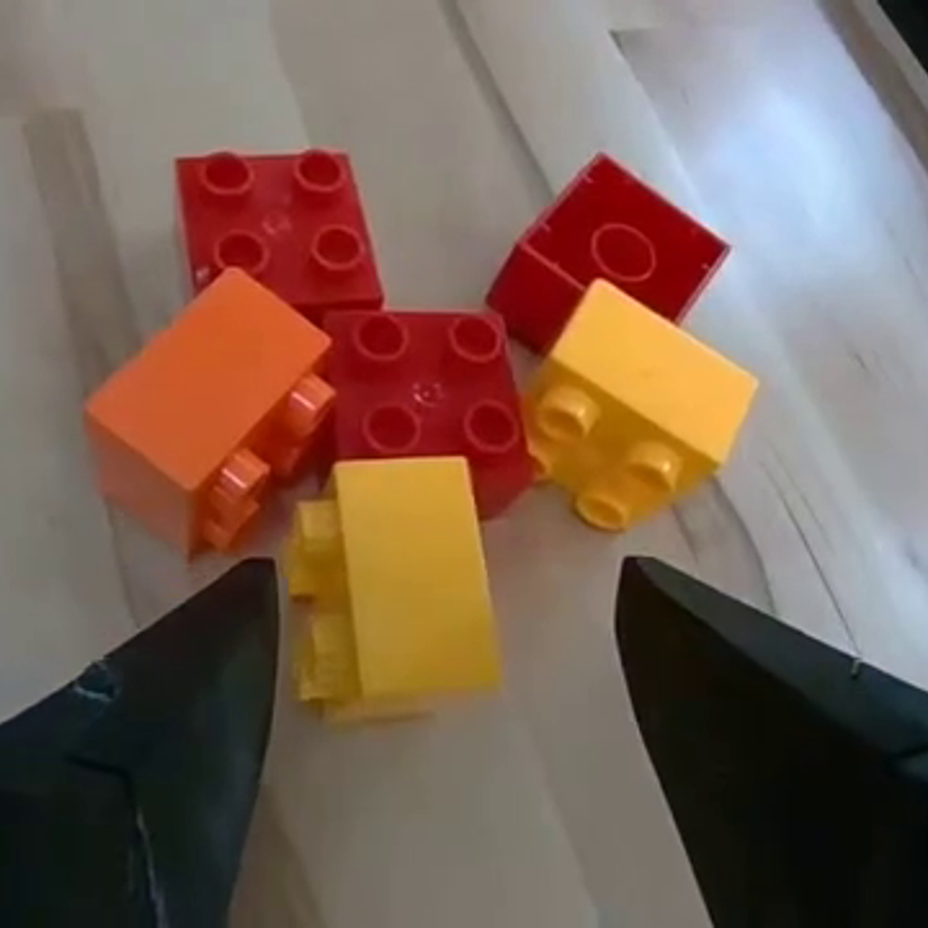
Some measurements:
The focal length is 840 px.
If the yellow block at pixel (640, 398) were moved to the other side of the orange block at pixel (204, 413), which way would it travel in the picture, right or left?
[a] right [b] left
[b] left
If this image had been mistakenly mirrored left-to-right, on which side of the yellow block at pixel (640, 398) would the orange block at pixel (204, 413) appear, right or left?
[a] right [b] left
[a] right
